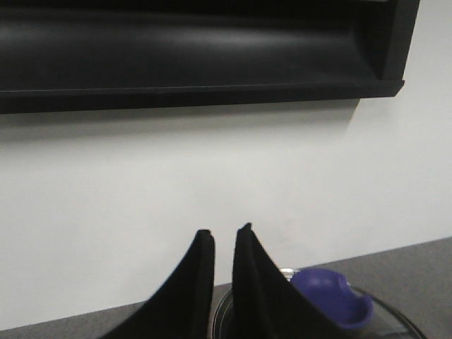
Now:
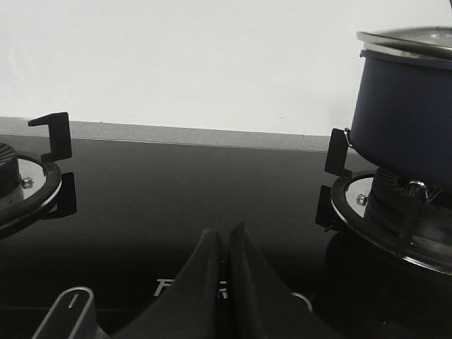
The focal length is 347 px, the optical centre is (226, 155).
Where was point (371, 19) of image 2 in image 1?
[239, 178]
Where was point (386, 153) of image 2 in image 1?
out of view
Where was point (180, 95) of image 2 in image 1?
[42, 292]
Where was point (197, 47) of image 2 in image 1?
[54, 241]
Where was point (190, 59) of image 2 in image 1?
[48, 255]
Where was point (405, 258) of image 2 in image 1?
out of view
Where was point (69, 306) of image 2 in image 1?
out of view
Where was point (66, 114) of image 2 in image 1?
out of view
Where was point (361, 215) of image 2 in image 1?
out of view
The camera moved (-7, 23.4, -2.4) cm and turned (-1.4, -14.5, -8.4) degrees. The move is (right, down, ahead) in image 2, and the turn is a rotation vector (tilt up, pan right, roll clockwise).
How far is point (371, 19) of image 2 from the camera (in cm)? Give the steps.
Match in image 1: (239, 178)
Lens distortion: small
Without the rotation = (239, 178) rotated by (1.4, 14.5, 8.4) degrees = (326, 179)
Parallax in y = 179 - 19 = 160 px
Pixels from centre = 179 - 155 = 24 px
Depth = (focal length * move down - pixels from centre * move ahead) / parallax = (347 * 23.4 - 24 * (-2.4)) / 160 = (8119.8 - (-57.6)) / 160 = 8177.4 / 160 = 51.1 cm
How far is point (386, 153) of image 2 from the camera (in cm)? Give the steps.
Match in image 1: out of view, so can't triangulate
Depth by eye ~ 26.8 cm
